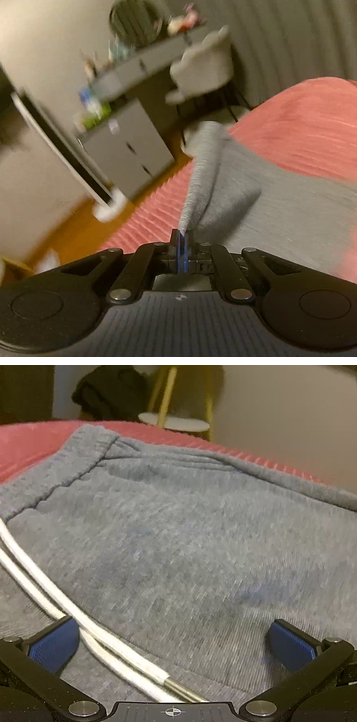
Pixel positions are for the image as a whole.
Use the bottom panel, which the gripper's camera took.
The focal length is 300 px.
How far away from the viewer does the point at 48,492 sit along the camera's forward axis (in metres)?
0.209

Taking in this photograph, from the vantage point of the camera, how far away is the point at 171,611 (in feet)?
0.489

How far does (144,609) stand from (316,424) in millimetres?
1617

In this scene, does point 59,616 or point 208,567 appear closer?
point 59,616

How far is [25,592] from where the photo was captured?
0.139 meters

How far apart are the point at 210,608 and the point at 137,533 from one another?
6.7 centimetres

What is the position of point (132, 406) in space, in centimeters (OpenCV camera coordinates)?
(-23.5, -71.1, 146.0)

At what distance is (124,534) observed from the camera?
0.606ft

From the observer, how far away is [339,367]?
121.7 cm

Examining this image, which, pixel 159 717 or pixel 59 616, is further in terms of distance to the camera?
pixel 59 616

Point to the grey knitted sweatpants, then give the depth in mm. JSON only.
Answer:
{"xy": [191, 540], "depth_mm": 193}

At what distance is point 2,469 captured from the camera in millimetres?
278

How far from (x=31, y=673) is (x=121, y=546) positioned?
0.109 meters

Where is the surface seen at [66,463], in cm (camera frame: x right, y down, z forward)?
(-9.7, -7.0, 24.6)

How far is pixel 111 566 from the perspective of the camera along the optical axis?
163mm

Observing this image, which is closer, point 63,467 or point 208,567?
point 208,567

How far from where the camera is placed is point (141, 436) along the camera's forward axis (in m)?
0.432

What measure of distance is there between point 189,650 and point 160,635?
1.6 cm
